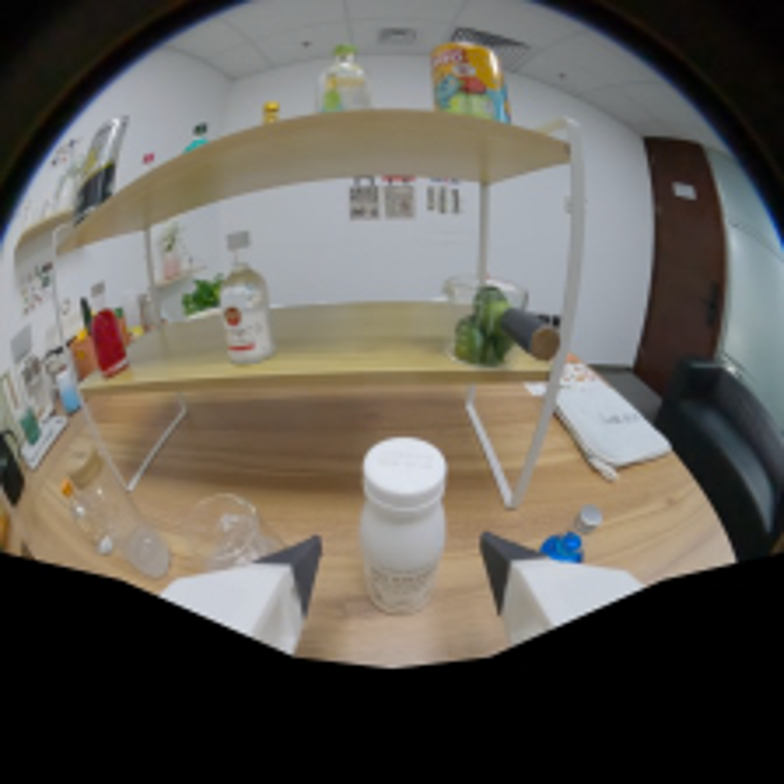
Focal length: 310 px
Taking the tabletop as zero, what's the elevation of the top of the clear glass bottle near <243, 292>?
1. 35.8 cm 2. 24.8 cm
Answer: 2
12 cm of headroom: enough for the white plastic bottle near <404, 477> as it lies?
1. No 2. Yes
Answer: 1
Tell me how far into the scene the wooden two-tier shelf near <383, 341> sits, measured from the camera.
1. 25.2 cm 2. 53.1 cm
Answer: 1
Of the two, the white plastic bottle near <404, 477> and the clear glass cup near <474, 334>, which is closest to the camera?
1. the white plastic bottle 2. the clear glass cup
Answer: 1
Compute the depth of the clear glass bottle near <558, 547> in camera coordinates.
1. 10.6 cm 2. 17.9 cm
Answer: 2
